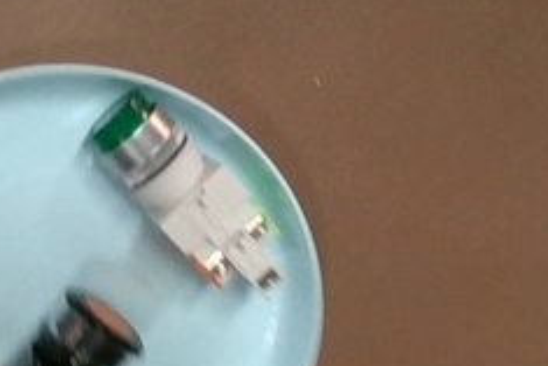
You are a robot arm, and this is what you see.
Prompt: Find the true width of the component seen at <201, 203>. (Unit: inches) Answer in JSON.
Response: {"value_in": 1.1}

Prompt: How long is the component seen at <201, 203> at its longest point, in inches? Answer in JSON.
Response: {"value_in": 3.2}

